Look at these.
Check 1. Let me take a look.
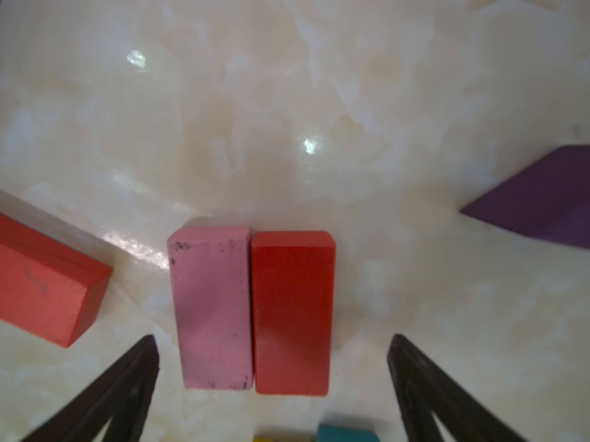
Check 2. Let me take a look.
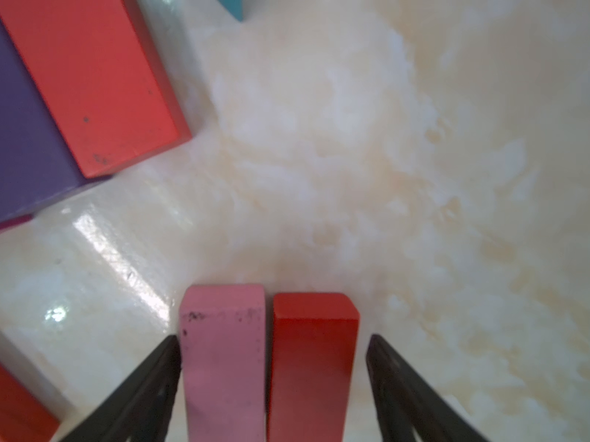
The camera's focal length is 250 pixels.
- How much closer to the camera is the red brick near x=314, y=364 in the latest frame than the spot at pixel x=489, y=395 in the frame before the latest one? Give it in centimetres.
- 3.9 cm
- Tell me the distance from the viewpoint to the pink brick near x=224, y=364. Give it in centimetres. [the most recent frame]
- 8.4 cm
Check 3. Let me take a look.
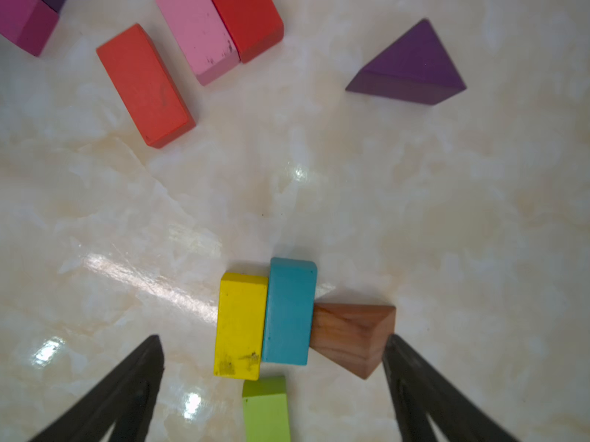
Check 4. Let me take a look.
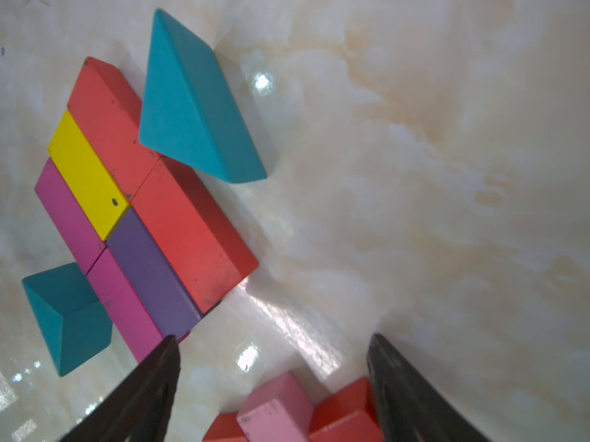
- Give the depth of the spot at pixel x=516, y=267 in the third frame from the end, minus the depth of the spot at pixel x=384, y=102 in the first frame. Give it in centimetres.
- 2.3 cm
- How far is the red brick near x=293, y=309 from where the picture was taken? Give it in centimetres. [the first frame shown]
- 9.1 cm
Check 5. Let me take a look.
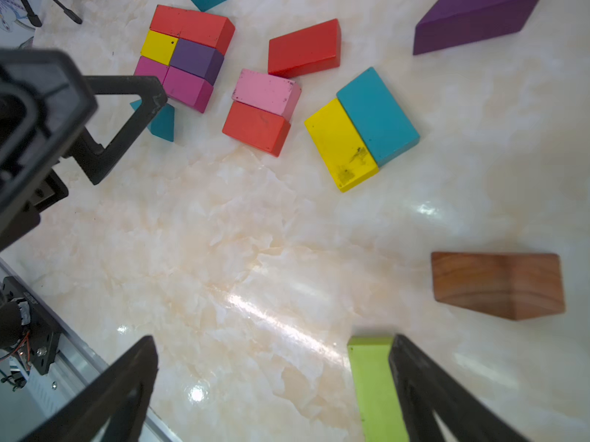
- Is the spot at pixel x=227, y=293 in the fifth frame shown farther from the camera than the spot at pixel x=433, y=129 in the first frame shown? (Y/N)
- Y
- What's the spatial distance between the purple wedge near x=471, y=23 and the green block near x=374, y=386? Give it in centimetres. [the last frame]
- 21.9 cm
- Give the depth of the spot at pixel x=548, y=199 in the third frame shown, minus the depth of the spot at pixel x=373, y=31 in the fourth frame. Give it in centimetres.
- 10.4 cm
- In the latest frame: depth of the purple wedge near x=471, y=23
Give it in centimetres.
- 15.6 cm
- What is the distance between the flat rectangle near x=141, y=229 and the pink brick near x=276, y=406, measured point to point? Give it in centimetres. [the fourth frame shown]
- 9.3 cm
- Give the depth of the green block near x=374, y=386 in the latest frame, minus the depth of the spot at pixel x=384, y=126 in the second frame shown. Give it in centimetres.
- 7.8 cm
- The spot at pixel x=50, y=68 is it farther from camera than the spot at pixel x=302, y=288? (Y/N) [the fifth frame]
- N
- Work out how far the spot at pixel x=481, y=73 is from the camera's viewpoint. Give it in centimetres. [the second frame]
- 9.2 cm
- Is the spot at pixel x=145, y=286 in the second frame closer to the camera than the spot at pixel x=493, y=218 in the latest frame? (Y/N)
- Y
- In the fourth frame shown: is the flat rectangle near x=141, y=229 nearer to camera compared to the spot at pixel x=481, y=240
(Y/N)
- N
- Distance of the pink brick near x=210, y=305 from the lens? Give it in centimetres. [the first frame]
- 8.9 cm
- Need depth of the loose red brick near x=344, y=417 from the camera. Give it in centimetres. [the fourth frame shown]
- 9.6 cm
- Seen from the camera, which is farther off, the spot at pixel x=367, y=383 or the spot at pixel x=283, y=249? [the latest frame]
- The spot at pixel x=283, y=249
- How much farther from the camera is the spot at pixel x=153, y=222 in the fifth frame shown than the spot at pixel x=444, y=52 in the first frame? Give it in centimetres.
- 18.7 cm
